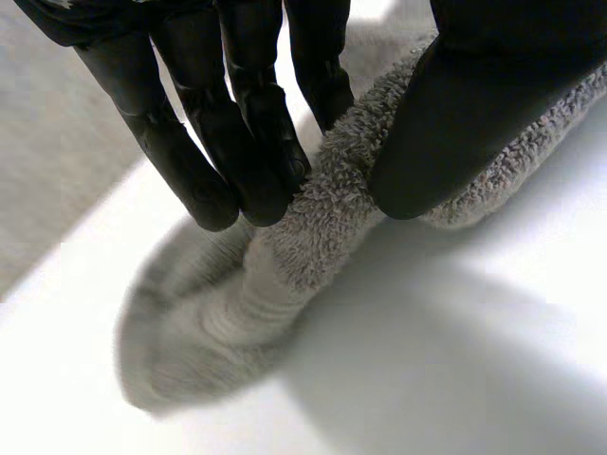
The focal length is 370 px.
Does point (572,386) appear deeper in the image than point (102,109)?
No.

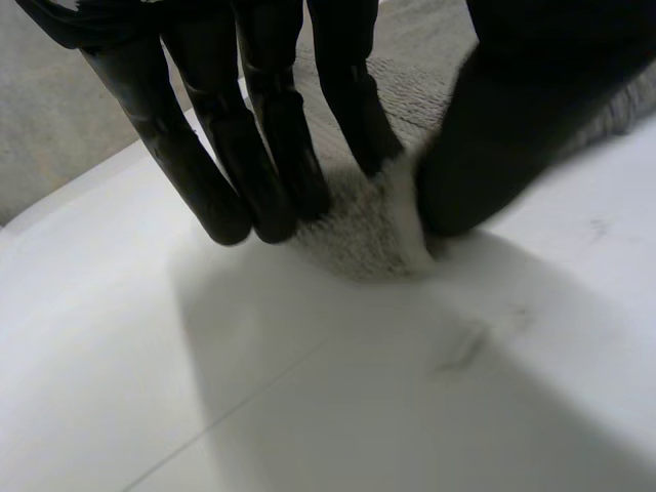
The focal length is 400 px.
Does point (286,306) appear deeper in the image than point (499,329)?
Yes.

